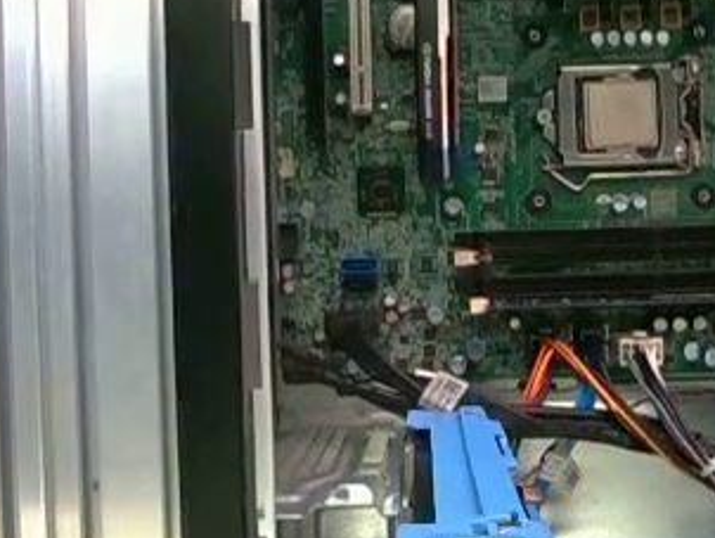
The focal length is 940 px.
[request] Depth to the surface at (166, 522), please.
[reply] 451 millimeters
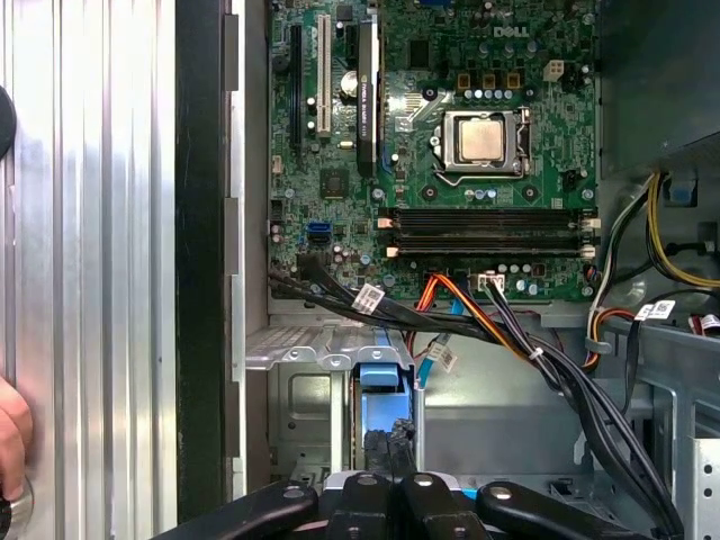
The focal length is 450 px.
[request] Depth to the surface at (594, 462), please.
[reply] 291 millimeters
